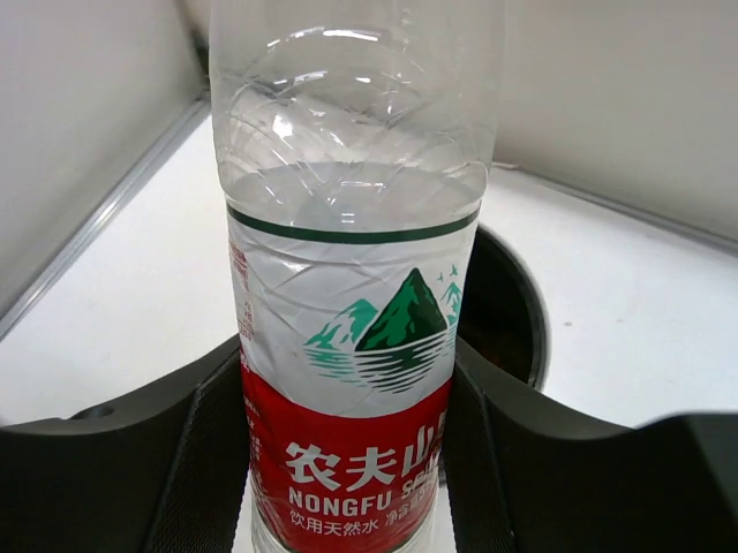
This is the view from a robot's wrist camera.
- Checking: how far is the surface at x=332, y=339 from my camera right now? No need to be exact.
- 9 cm.
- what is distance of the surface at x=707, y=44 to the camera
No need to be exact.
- 49 cm.
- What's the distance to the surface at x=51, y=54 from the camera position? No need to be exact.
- 63 cm.
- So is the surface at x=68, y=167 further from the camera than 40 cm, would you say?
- Yep.
